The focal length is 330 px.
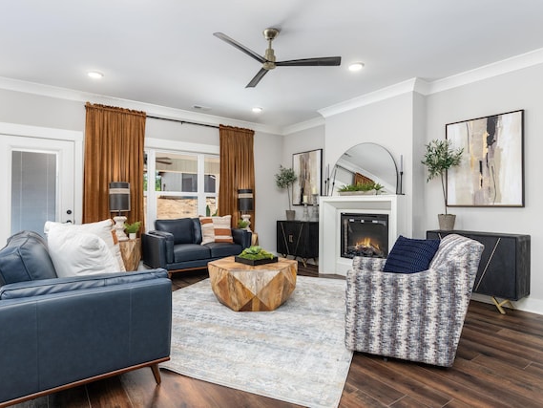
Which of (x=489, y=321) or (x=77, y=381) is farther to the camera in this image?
(x=489, y=321)

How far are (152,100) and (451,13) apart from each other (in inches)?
158

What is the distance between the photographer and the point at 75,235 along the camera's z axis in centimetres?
220

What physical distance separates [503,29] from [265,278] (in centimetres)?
316

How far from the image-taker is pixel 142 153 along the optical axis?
5.13 meters

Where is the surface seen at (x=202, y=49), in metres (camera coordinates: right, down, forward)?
(-0.70, -1.58, 3.38)

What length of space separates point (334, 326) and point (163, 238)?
2.67 m

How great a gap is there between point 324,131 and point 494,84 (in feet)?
8.49

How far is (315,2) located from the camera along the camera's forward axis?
2.61 metres

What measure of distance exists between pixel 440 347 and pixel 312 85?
3.38 m

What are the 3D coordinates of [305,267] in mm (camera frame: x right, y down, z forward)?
(591, 1087, 5727)

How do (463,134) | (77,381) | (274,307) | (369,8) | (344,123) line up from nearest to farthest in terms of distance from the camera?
(77,381)
(369,8)
(274,307)
(463,134)
(344,123)

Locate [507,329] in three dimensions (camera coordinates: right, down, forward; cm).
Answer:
(209, 111, 298)

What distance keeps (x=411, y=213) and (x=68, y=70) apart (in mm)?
4551

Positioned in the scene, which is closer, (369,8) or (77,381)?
(77,381)

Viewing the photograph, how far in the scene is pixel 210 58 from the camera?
3596 mm

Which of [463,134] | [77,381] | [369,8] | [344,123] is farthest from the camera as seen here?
[344,123]

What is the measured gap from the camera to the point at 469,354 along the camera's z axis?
244 cm

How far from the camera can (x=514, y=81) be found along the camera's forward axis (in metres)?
3.67

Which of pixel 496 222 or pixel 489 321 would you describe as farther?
pixel 496 222

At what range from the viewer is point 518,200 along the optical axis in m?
3.58

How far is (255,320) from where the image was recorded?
120 inches

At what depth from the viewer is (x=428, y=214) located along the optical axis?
441cm
